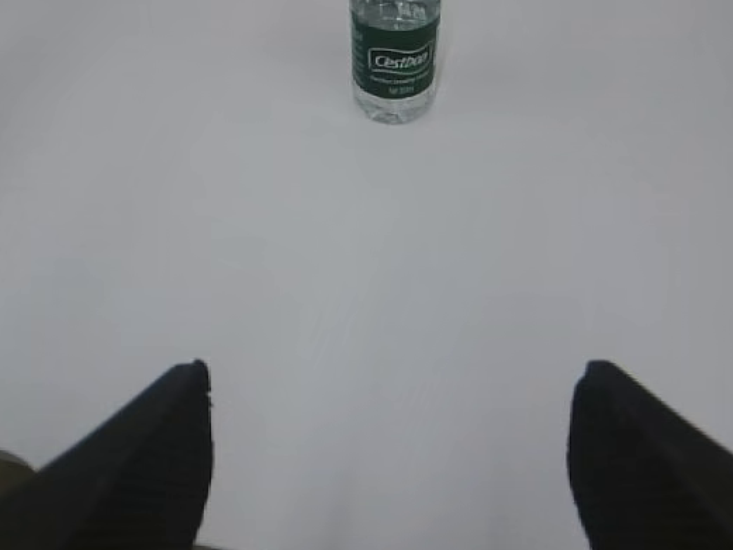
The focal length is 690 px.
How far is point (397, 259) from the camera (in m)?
0.416
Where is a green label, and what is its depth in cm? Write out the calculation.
Pixel: (393, 61)
Endpoints: (353, 57), (435, 59)
Span in the image = √((435 − 353)² + (59 − 57)²) = 82 px
True span ≈ 5.4 cm
Depth = focal length × true span ÷ span in the image = 690 × 5.4 ÷ 82 = 45.4 cm
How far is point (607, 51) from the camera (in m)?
0.541
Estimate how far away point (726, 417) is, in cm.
35.9
